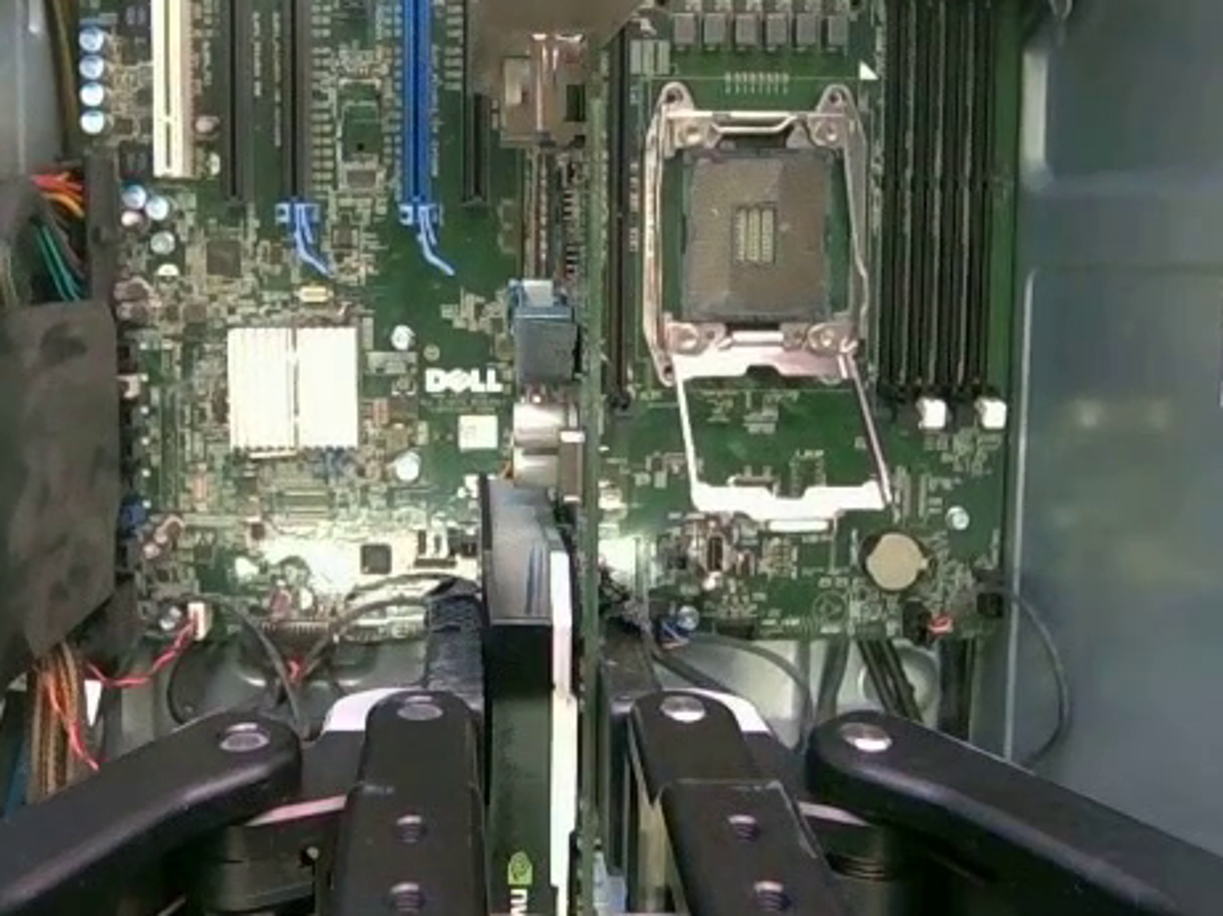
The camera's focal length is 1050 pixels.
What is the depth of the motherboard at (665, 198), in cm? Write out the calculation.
Real span ~ 30.3 cm
Opposite edges: (122, 209), (1011, 192)
Span in the image = sqrt((1011 - 122)**2 + (209 - 192)**2) = 889 px
Depth = focal length * real span / span in the image = 1050 * 30.3 / 889 = 35.8 cm
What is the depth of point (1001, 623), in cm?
36.5
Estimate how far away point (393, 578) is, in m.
0.364
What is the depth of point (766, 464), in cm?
36.4
